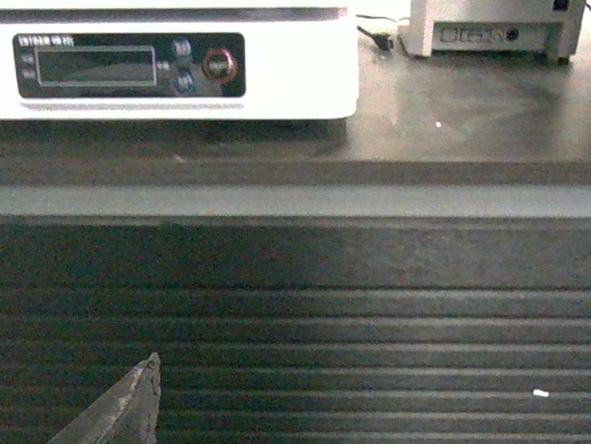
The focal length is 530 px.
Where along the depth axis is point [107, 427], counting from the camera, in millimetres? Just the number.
80
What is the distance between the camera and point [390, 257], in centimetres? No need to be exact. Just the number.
33
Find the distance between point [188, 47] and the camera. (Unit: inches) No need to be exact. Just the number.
12
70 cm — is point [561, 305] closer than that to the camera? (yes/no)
Yes
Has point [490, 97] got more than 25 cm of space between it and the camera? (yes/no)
Yes
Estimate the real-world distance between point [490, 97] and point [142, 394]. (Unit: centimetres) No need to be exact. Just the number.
41
